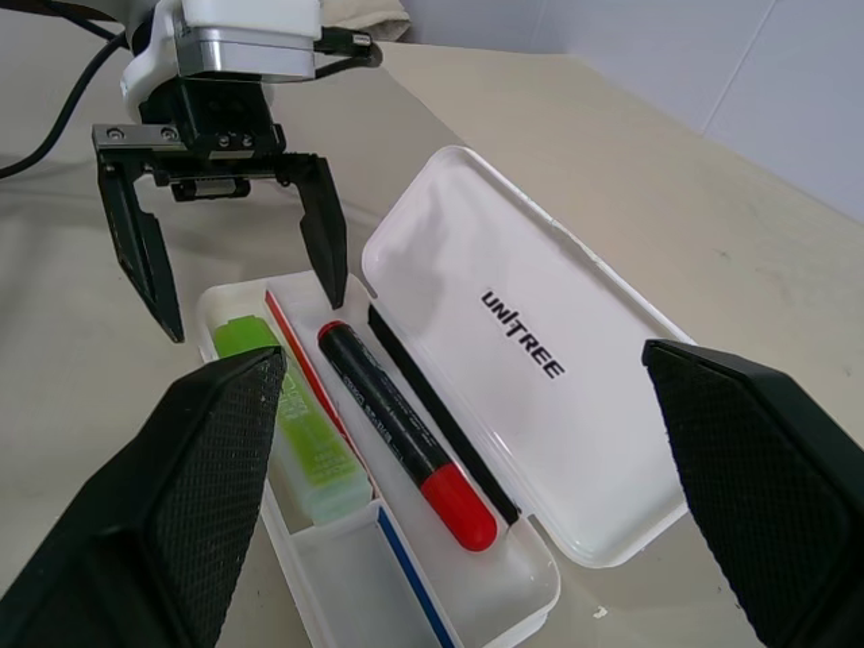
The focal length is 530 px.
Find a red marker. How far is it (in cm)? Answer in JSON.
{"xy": [421, 455], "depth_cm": 22.5}
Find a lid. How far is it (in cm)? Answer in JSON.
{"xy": [523, 330], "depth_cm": 23.5}
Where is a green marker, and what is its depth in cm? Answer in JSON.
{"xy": [328, 479], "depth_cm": 20.0}
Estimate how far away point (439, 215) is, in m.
0.265
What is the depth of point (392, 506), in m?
0.218
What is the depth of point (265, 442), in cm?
9.3
